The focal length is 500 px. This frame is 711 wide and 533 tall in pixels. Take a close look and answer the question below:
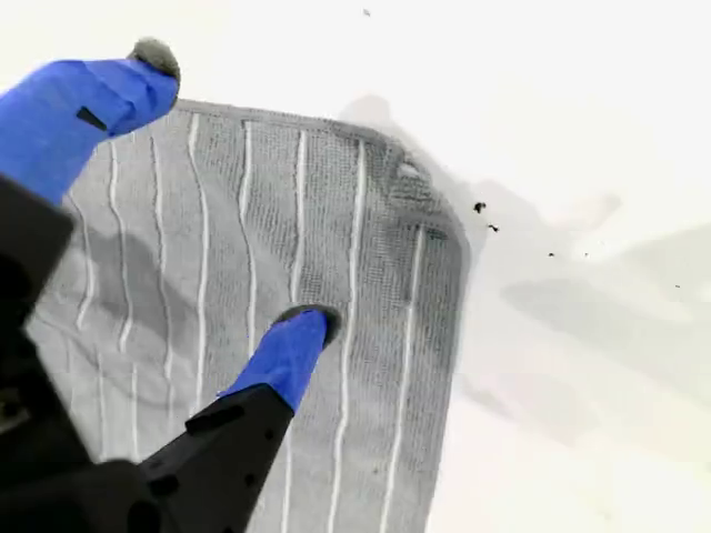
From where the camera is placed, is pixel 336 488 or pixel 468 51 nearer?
pixel 468 51

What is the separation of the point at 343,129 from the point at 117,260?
0.135 meters

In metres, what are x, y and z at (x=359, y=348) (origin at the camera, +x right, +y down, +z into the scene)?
(0.000, 0.032, 0.198)

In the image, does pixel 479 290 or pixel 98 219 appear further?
pixel 98 219

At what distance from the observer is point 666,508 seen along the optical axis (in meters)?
0.165

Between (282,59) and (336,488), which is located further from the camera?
(336,488)

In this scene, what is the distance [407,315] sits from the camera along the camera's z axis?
0.186 meters

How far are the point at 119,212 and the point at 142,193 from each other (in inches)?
0.71

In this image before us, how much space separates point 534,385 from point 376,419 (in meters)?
0.065

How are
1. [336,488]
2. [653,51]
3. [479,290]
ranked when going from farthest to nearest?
[336,488], [479,290], [653,51]

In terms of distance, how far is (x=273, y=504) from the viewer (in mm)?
239

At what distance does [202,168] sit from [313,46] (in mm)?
68

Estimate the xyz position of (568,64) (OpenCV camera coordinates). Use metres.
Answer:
(0.060, -0.058, 0.146)

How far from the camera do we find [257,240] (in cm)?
20.4

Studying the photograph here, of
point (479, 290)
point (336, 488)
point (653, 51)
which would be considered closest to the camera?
point (653, 51)

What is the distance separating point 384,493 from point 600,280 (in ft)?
0.406

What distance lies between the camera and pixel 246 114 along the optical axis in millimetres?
191

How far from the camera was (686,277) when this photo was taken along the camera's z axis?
0.485 feet

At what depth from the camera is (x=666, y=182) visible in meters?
0.144

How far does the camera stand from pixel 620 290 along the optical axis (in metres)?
0.156

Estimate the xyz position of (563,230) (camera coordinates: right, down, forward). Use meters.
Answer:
(0.064, -0.011, 0.158)

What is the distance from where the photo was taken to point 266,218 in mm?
200

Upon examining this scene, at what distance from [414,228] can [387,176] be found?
0.021 metres
